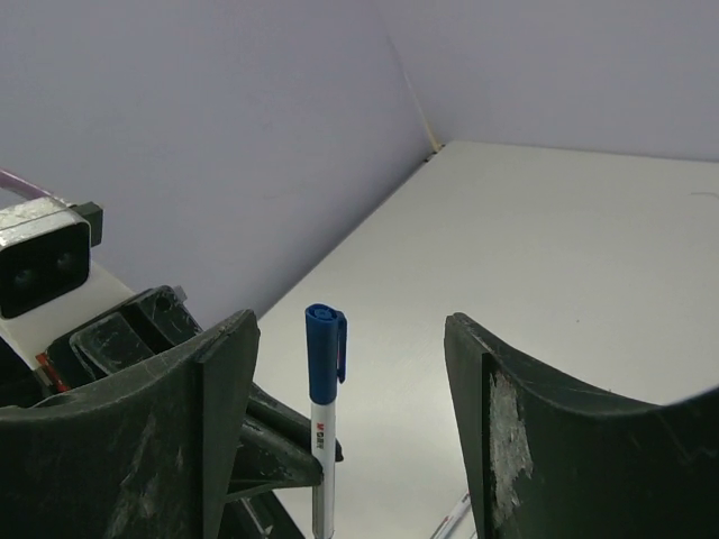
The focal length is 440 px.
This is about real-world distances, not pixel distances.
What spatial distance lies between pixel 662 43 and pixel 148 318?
64.6cm

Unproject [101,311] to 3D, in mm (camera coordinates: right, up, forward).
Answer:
(-131, -22, 215)

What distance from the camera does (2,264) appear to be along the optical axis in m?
0.174

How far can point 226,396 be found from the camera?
0.114 m

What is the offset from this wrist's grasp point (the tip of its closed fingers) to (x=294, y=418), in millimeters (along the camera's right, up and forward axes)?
(-31, -53, 54)

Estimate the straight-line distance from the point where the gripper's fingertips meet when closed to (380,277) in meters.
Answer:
0.578

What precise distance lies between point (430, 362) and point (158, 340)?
1.333ft

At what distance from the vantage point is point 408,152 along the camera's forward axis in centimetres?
97.2

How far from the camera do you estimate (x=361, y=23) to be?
2.664 ft

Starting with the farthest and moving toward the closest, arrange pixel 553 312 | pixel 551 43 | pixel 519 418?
1. pixel 551 43
2. pixel 553 312
3. pixel 519 418

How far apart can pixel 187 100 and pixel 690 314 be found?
718 mm

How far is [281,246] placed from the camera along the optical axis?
839 mm

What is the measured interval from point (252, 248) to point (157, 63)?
326mm

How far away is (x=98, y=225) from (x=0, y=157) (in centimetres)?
49.1

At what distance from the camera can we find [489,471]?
0.091 m

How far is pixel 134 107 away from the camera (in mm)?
628

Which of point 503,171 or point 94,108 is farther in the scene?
point 503,171

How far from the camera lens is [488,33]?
2.294 feet

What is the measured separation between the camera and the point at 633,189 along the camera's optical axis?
2.052 ft

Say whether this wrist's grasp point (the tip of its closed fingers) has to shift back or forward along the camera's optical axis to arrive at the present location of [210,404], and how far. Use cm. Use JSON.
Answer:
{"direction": "back", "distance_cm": 4.7}

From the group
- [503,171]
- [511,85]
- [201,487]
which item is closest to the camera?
[201,487]

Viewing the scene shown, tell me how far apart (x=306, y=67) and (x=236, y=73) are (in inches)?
5.10

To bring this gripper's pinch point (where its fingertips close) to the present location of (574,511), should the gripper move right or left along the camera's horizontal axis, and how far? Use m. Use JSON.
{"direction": "right", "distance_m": 0.031}

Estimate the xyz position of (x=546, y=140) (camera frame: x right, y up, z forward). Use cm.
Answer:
(31.2, 21.9, 76.9)

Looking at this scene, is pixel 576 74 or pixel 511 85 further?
pixel 511 85

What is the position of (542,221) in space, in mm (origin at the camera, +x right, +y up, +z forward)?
(260, 67, 659)

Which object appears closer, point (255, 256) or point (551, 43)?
point (551, 43)
